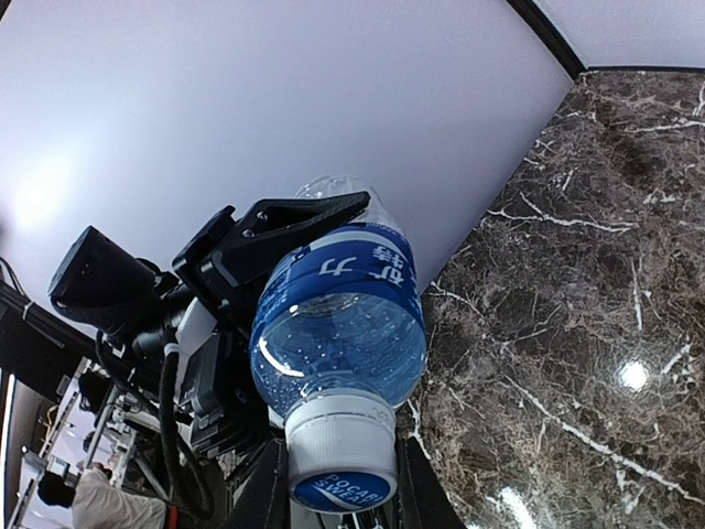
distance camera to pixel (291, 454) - 89 mm
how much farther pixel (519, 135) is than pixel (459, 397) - 166 mm
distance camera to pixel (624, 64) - 477 mm
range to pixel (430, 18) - 531 mm
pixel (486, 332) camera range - 486 mm
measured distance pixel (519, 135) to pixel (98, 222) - 774 mm
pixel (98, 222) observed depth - 551 mm
